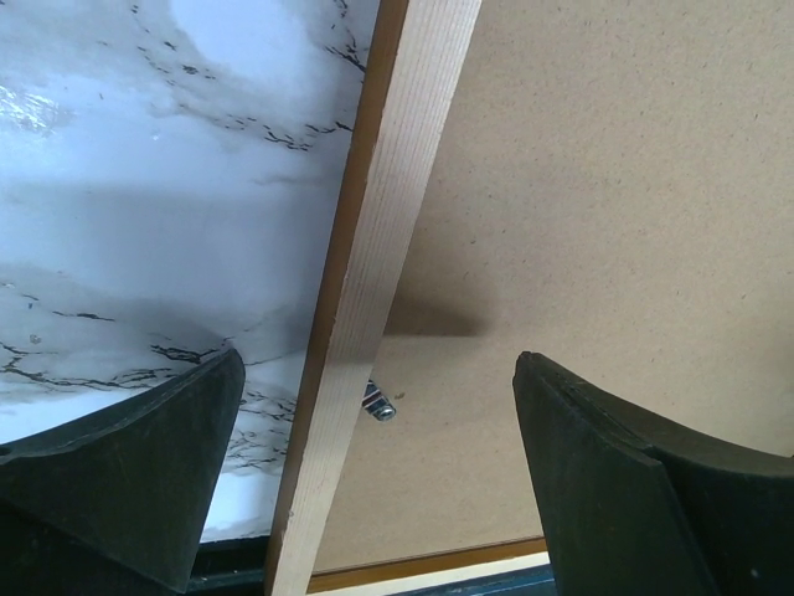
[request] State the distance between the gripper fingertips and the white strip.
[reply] Approximately 6.5 in
